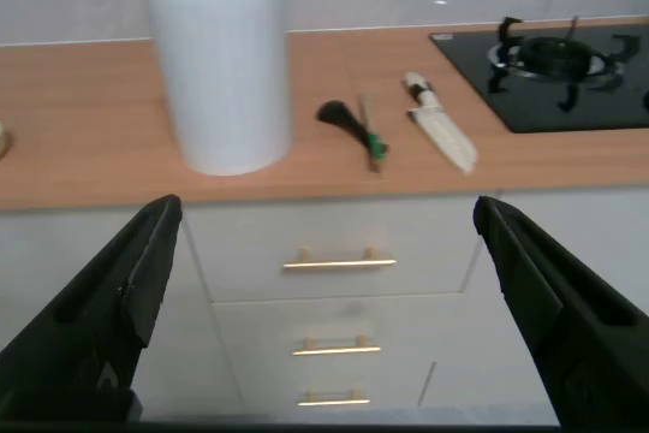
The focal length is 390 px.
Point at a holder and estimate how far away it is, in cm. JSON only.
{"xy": [219, 83], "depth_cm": 34.0}
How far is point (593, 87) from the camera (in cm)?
52.2
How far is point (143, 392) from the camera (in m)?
0.723
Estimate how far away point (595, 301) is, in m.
0.083
